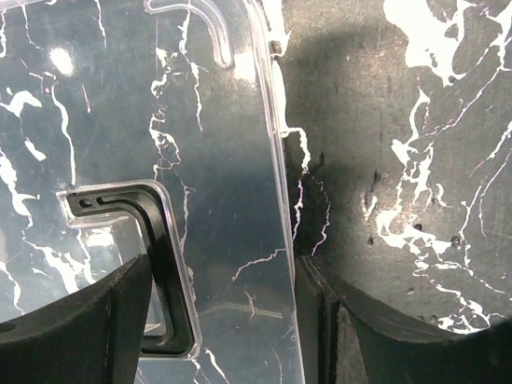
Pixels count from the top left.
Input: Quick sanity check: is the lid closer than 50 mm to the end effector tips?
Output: no
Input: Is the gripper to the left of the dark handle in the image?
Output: no
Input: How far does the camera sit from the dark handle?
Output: The depth is 160 mm.
